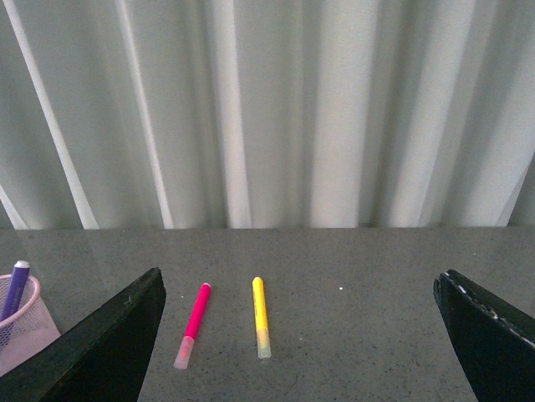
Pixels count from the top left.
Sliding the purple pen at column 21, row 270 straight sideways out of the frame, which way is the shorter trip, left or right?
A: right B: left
B
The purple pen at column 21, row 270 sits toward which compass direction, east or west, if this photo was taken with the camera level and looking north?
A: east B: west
B
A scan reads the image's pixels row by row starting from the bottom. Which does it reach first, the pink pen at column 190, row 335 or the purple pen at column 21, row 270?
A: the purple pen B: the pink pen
B
